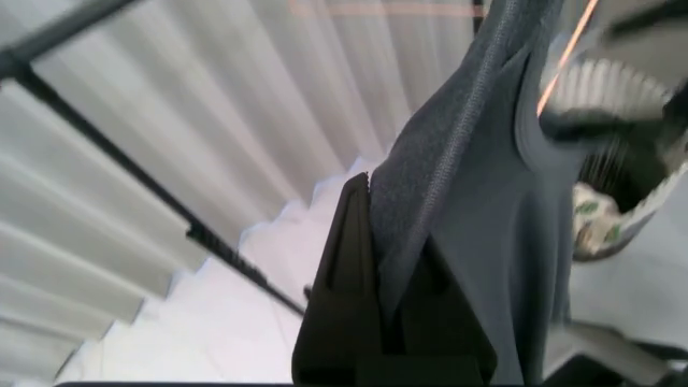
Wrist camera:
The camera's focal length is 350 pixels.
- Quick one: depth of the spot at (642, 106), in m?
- 0.92 meters.
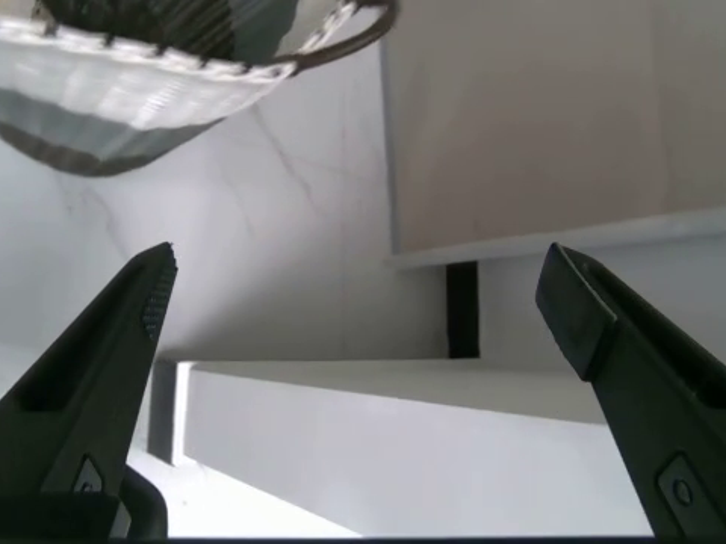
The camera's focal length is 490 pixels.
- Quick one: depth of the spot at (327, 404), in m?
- 0.48 meters.
